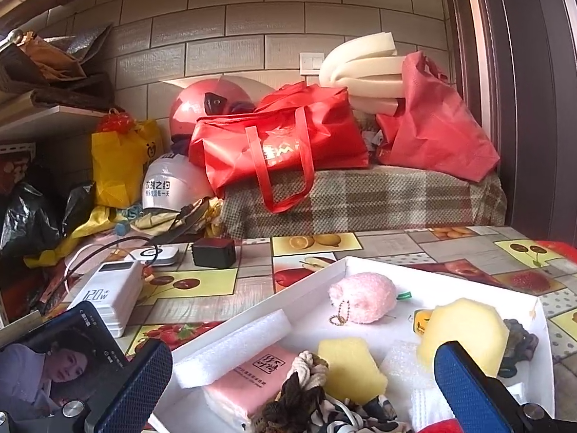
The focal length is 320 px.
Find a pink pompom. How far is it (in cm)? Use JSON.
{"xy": [364, 297], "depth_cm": 30.1}
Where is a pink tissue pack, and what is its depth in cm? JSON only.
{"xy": [251, 379], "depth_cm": 20.1}
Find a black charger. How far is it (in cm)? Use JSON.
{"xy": [215, 251], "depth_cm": 48.3}
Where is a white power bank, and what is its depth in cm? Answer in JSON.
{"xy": [107, 297], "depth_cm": 30.2}
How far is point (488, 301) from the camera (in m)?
0.294
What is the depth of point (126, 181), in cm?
74.7
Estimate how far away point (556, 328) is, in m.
0.274
